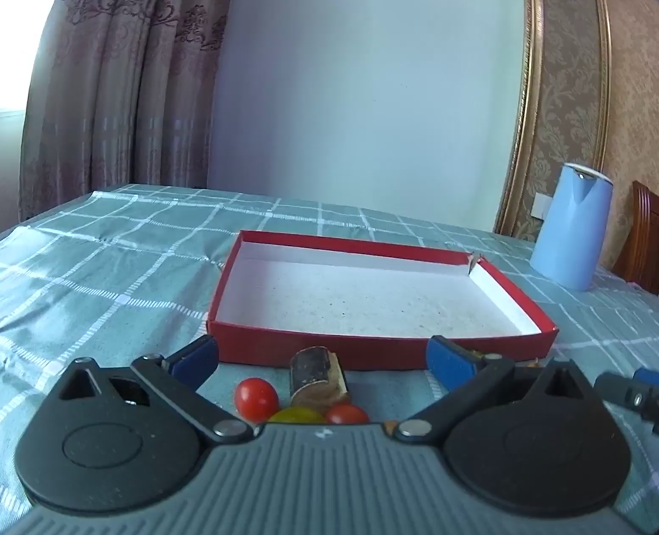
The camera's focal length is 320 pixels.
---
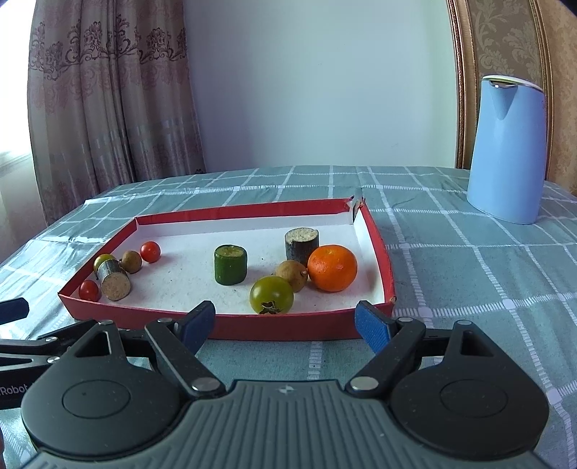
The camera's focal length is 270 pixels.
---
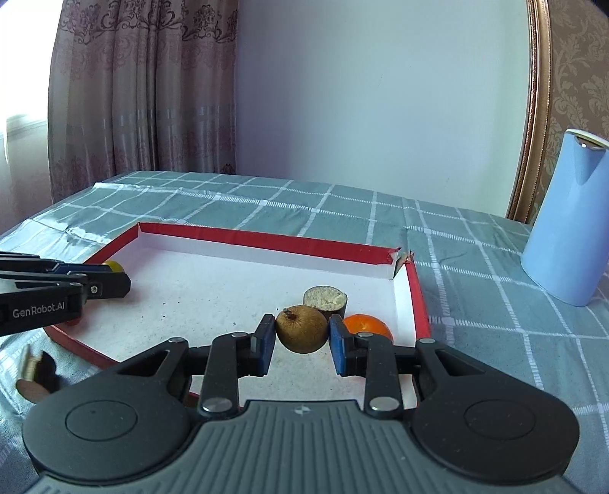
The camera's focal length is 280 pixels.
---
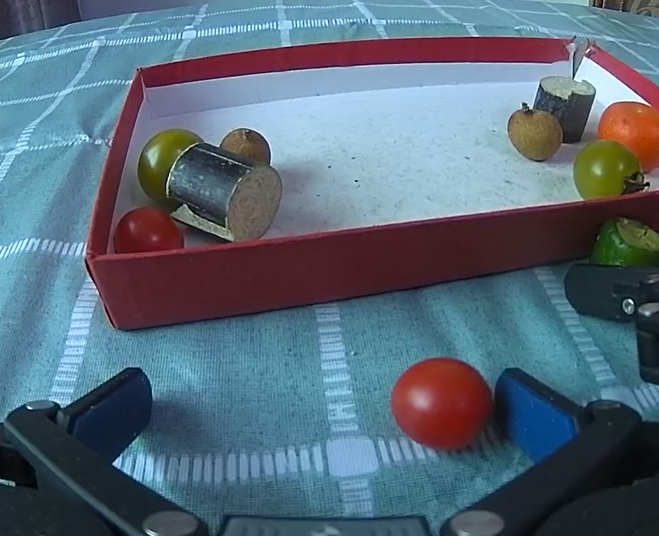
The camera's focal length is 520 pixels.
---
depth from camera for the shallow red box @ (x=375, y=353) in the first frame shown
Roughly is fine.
211mm
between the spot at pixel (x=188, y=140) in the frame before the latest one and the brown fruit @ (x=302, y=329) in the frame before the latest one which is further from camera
the spot at pixel (x=188, y=140) in the frame before the latest one
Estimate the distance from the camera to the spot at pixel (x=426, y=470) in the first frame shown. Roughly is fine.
48mm
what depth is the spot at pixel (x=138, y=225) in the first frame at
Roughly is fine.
400mm
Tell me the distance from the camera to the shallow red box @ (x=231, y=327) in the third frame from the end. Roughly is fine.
179mm
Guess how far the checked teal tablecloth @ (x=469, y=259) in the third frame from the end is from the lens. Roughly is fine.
246mm
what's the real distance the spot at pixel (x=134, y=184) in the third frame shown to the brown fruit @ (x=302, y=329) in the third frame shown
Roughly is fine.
627mm
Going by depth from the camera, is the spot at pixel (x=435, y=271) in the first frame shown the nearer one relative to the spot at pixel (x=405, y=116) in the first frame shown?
yes
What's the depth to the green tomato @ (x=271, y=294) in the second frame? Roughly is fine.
199mm
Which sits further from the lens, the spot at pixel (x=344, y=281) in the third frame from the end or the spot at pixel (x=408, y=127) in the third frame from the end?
the spot at pixel (x=408, y=127) in the third frame from the end
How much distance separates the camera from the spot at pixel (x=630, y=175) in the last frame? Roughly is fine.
206mm
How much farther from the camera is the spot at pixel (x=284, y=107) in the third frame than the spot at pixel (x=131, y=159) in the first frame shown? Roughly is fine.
253mm
